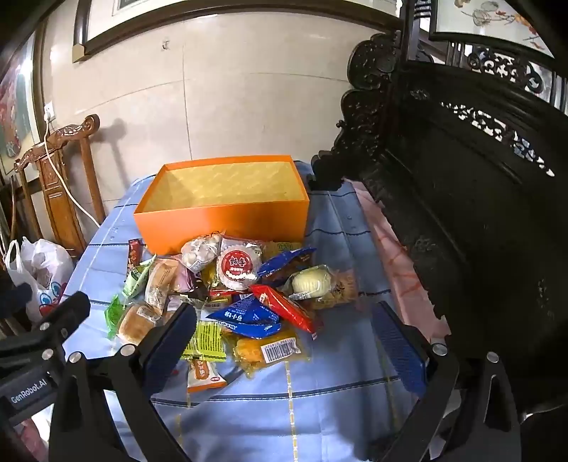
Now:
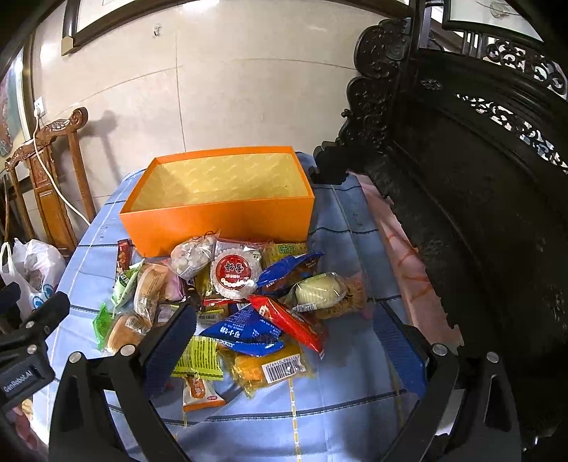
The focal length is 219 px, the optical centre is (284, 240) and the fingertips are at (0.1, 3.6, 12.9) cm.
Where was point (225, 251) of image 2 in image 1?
[230, 247]
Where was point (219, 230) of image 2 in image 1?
[224, 230]
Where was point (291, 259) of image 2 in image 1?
[288, 254]
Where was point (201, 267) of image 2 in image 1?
[208, 261]
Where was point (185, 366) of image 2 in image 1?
[192, 349]
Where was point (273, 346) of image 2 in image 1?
[271, 328]
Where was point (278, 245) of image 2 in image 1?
[277, 243]
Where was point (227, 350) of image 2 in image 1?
[230, 334]
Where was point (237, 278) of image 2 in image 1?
[240, 271]
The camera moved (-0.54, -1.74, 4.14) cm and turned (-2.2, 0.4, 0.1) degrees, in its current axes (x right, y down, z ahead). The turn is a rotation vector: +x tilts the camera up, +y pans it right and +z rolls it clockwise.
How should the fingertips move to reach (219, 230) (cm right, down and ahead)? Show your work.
Match in image 1: (224, 230)
Lens distortion: small
Without the rotation = (224, 230) rotated by (2.2, -0.4, -0.1) degrees = (222, 222)
Shift in y = 222 - 230 = -8 px, too small to triangulate
Depth ≈ 33.3 cm
Right of the camera ≈ -10.2 cm
Down from the camera ≈ -1.6 cm
From the fingertips = (right, down, depth) - fingertips = (-10.2, -1.6, 33.3) - (0.1, 3.6, 12.9) = (-10.3, -5.2, 20.4) cm
Would the fingertips close on that exact spot? no
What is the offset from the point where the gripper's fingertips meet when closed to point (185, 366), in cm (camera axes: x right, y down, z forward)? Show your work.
Match in image 1: (192, 349)
Lens distortion: too large to triangulate
Depth ≈ 22.2 cm
Right of the camera ≈ -12.4 cm
Down from the camera ≈ 15.9 cm
From the fingertips = (right, down, depth) - fingertips = (-12.4, 15.9, 22.2) - (0.1, 3.6, 12.9) = (-12.5, 12.3, 9.3) cm
Would the fingertips close on that exact spot? no
